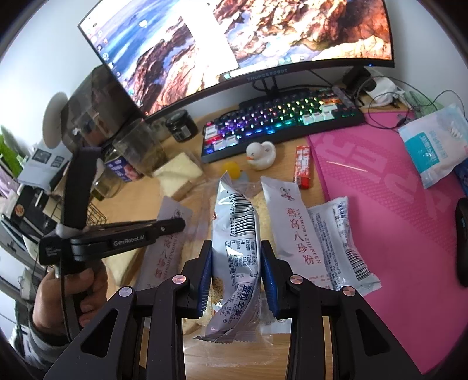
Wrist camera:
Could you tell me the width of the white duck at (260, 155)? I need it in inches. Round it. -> My estimate is 2 in.
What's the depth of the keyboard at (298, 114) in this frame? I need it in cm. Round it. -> Looks like 28 cm.
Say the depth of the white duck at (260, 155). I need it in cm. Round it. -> Maybe 25 cm.
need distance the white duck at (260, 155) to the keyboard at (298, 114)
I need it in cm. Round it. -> They're about 12 cm apart.
